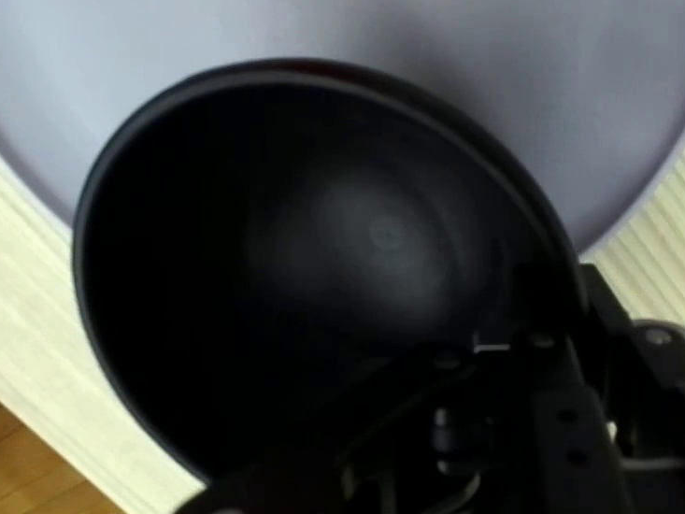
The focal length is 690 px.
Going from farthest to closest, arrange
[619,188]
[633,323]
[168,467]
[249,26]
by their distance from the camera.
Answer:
[168,467] → [249,26] → [619,188] → [633,323]

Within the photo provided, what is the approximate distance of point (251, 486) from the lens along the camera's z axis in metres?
0.095

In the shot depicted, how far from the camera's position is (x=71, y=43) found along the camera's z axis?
252 millimetres

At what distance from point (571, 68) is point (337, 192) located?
0.267ft

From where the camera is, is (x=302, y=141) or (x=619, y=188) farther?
(x=619, y=188)

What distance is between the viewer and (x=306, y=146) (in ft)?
0.592

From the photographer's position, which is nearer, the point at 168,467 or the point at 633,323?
the point at 633,323

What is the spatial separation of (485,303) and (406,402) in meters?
0.080

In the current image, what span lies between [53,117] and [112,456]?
0.559ft

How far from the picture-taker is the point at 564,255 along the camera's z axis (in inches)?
5.48

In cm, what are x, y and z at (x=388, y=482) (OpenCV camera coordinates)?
(0.7, 3.6, 10.9)

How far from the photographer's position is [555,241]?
0.138 meters

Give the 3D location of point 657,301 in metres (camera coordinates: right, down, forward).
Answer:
(0.109, 0.015, 0.226)

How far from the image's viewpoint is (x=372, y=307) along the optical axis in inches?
7.83

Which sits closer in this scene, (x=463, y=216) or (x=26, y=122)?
(x=463, y=216)

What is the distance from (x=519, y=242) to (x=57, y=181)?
0.189 m

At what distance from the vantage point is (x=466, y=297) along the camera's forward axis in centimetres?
18.9

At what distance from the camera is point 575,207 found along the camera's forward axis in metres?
0.217

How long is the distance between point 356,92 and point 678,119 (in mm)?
115

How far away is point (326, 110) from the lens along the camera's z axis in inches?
6.64

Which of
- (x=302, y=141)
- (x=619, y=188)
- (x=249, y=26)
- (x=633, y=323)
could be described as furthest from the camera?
(x=249, y=26)

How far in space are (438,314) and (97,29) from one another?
15.5cm

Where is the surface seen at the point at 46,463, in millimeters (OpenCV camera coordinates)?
(-610, 430, 1536)
